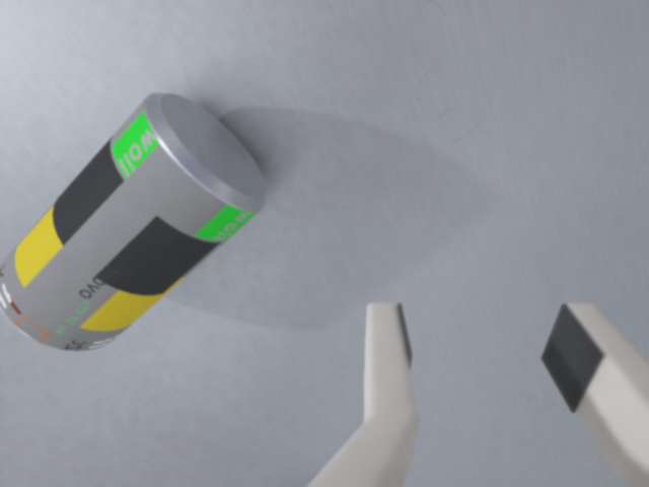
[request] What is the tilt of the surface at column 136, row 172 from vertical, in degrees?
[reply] Around 67°.
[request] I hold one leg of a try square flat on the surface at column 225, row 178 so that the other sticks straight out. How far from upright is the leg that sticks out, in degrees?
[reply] Around 89°.
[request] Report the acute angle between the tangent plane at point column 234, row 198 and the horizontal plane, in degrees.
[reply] Around 55°.
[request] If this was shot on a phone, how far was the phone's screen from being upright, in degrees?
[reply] Around 64°.
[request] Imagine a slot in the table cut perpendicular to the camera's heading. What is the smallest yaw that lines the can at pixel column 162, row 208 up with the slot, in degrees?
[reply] Around 41°.
